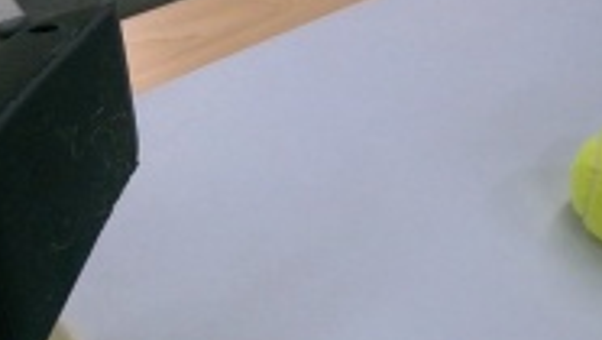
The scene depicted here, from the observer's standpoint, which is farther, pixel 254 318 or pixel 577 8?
pixel 577 8

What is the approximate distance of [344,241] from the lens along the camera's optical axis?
0.362m

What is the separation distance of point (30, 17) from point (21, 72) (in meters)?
1.593

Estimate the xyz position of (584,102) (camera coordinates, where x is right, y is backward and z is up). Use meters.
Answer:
(0.189, -0.448, 0.045)

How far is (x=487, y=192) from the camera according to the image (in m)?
0.389

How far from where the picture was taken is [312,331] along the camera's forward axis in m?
0.327

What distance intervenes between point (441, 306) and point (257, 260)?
9.2 centimetres

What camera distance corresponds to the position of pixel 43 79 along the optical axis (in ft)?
0.269

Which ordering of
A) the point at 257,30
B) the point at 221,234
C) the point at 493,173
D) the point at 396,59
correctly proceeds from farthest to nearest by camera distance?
the point at 257,30
the point at 396,59
the point at 493,173
the point at 221,234

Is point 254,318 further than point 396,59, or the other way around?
point 396,59

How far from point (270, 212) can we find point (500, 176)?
0.134 metres

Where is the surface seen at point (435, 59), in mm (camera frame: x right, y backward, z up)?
(92, -469, 75)

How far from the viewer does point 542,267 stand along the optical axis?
35.6 cm

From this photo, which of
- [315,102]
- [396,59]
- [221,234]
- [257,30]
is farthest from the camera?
[257,30]

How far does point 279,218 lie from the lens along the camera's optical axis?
0.371 metres

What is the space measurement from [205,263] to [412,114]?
0.160m

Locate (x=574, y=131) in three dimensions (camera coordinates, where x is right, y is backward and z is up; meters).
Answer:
(0.173, -0.427, 0.024)

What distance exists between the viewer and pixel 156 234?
0.360 m

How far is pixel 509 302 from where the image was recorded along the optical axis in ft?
1.117

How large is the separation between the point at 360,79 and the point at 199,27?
13.7 centimetres

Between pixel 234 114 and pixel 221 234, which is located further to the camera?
pixel 234 114

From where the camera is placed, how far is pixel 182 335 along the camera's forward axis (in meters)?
0.323

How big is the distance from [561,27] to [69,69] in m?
0.482
